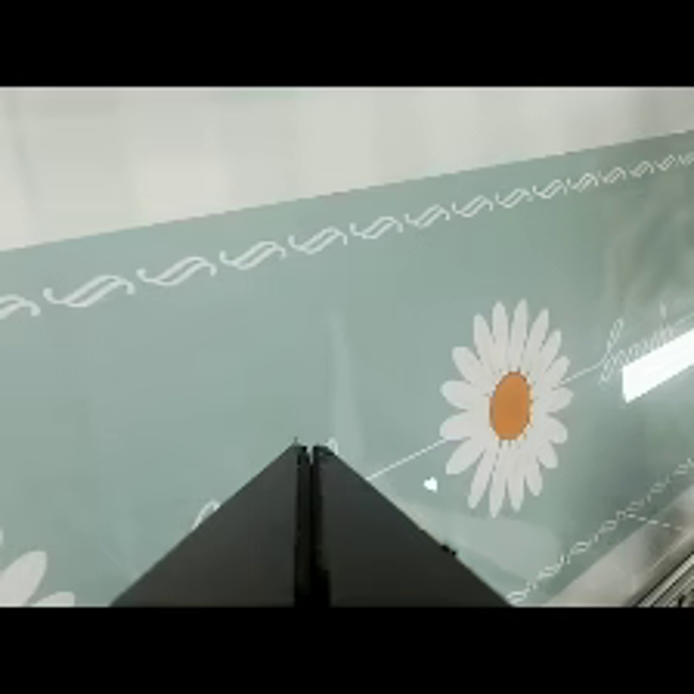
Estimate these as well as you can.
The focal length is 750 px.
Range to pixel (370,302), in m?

~0.339 m

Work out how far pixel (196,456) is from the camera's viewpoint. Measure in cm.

~28.7 cm

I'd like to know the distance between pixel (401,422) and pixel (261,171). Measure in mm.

~136 mm

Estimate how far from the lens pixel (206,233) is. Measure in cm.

~28.3 cm

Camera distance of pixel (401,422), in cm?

~35.7 cm

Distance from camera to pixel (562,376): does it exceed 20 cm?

Yes

